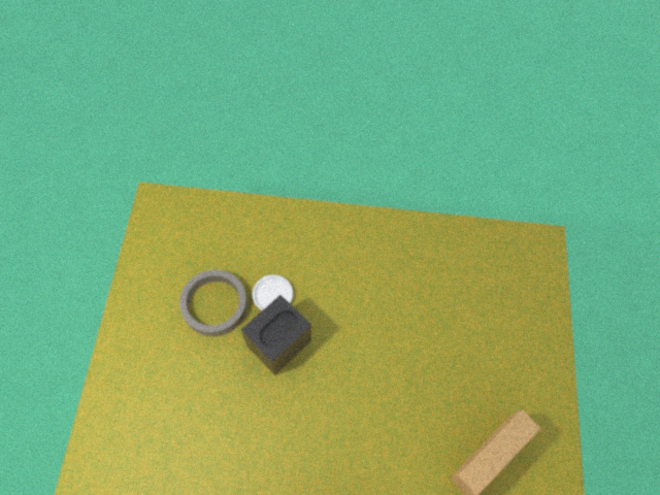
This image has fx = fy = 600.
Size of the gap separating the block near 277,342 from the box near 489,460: 0.261 m
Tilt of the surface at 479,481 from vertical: 90°
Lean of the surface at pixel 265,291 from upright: 89°
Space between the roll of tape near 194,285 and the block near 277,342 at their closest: 0.030 m
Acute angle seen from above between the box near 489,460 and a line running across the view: 42°
